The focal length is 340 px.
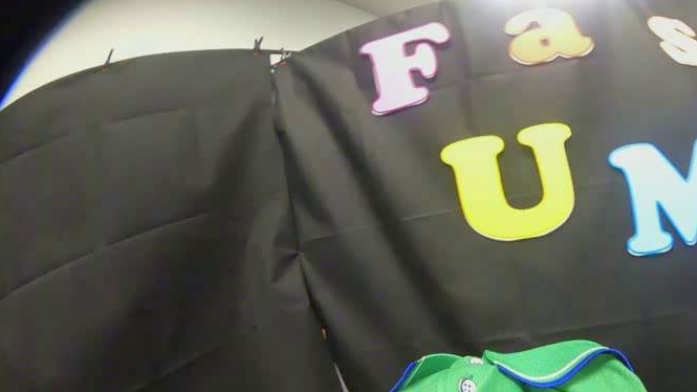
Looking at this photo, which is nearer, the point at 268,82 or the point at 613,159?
the point at 613,159

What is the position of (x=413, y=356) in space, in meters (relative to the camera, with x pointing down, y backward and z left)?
(0.521, -0.863, -0.166)

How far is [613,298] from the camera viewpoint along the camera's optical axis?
0.611 m

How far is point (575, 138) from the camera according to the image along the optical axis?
2.367ft

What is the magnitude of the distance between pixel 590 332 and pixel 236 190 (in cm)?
105.5

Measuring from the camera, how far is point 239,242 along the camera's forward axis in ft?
2.990

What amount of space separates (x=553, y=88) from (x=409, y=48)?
1.437 ft

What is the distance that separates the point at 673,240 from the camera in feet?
1.771

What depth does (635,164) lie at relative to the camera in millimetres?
622

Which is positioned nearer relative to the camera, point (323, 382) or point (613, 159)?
point (613, 159)

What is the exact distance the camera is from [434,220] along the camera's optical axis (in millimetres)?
876

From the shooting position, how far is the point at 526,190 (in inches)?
30.67

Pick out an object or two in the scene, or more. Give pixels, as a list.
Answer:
- pale wall (203, 11)

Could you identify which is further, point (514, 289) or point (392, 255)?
point (392, 255)

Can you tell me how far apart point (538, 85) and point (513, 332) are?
0.774 metres

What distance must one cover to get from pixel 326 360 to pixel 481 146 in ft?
2.692

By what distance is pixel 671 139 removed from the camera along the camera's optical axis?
0.562 meters

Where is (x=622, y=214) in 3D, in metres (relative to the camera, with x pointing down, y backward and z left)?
(0.012, -0.636, -0.641)
